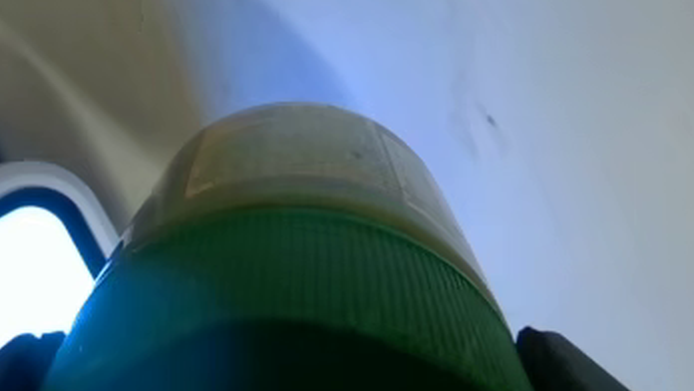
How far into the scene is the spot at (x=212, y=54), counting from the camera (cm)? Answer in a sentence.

The spot at (x=212, y=54) sits about 20.7 cm away.

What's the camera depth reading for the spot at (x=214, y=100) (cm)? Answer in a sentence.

The spot at (x=214, y=100) sits about 21.3 cm away.

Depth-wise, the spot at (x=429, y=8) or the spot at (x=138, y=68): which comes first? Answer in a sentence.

It's the spot at (x=429, y=8).

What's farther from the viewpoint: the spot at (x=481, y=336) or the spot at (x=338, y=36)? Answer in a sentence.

The spot at (x=338, y=36) is further.

